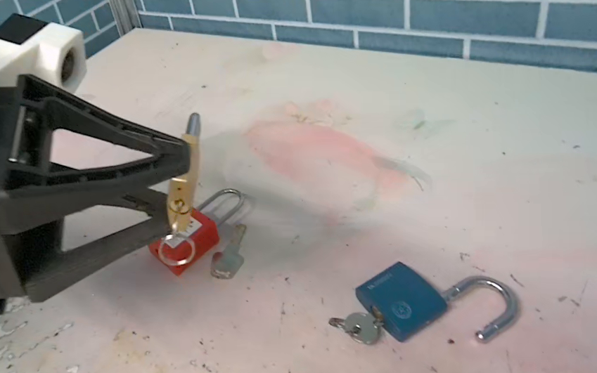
Depth of the spot at pixel <567, 91> from the viewer?
47.9 cm or so.
Who's closer to the camera, the spot at pixel <171, 324> or the spot at pixel <586, 43>?
The spot at pixel <171, 324> is closer to the camera.
I need the actual distance from the spot at pixel <586, 43> to the spot at pixel <171, 324>, not the on-screen one.
I get 44.8 cm.
Tell me the distance from the viewpoint to the spot at pixel <318, 142>.
46.6 cm, roughly.
Distance, the spot at pixel <567, 91> to the spot at pixel <318, 142>?
Approximately 20.8 cm.
